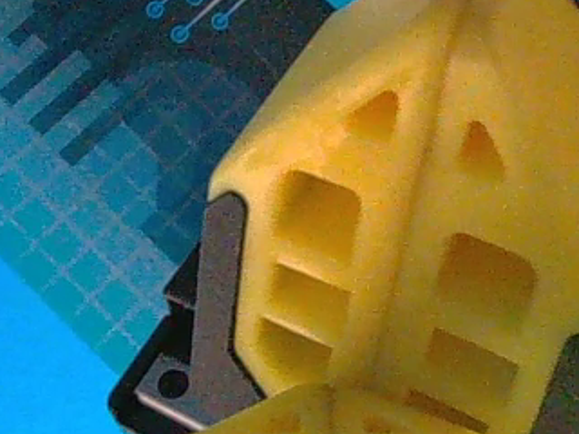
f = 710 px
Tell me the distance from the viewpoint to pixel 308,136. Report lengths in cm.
9 cm
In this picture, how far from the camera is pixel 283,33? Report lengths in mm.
731 mm
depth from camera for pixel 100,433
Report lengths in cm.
68 cm
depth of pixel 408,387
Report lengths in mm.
92 mm
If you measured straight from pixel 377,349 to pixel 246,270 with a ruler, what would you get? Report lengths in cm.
2 cm
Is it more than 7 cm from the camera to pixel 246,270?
Yep
